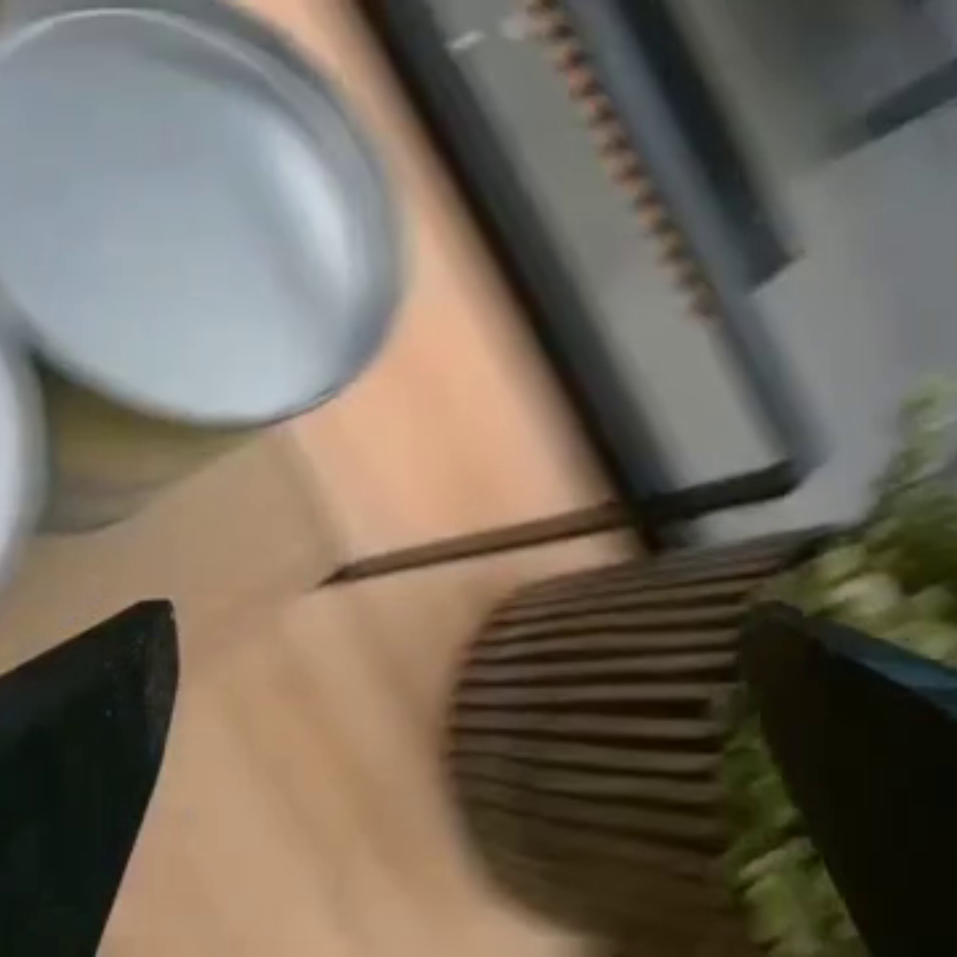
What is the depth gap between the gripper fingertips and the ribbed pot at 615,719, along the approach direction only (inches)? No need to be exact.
4 inches or so.
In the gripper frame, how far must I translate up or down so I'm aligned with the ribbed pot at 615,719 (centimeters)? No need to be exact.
Go 9 centimeters down.
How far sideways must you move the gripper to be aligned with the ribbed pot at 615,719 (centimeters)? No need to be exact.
Looks like 5 centimeters right.
